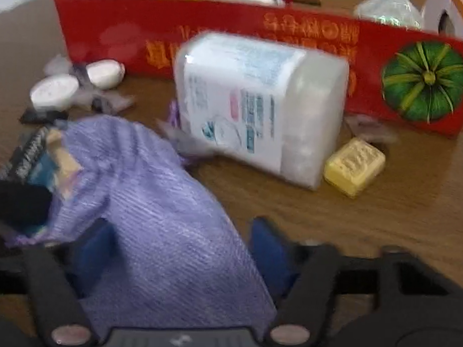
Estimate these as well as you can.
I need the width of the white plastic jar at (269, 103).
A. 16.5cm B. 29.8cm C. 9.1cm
C
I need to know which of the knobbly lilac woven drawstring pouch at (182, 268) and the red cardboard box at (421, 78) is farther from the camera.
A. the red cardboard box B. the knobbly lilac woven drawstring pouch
A
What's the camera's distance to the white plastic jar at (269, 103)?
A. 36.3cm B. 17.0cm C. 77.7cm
B
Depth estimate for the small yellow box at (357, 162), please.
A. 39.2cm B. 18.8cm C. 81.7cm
B
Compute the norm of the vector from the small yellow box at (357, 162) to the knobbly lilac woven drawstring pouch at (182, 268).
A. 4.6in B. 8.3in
A
